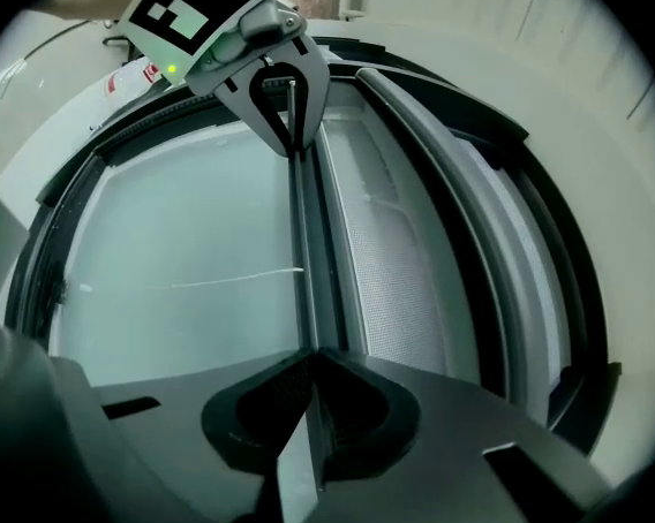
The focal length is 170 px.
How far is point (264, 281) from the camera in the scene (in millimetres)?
189

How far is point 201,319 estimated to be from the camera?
0.537ft

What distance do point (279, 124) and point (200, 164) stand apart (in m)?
0.238

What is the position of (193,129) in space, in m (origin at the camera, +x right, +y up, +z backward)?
(-0.325, 0.329, -0.296)

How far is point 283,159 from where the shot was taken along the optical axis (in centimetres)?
27.2

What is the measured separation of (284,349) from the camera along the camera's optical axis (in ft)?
0.538

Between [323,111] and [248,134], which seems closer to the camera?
[323,111]

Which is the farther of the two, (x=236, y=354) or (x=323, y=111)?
(x=236, y=354)

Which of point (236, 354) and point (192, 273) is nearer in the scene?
point (236, 354)

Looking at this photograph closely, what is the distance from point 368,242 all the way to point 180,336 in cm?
25.6

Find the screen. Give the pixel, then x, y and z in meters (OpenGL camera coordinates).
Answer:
[405,256], at (0.098, 0.007, -0.211)

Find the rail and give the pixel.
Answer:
(308, 244)

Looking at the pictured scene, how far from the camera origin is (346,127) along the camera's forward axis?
32.2 centimetres

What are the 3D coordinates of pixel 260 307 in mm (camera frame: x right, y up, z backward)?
(-73, -50, -178)

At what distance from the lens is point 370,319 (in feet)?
0.596

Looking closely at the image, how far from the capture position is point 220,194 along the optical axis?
0.234 m

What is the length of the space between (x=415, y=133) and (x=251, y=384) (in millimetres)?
262

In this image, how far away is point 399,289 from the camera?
196 millimetres

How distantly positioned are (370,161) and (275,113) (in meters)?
0.192
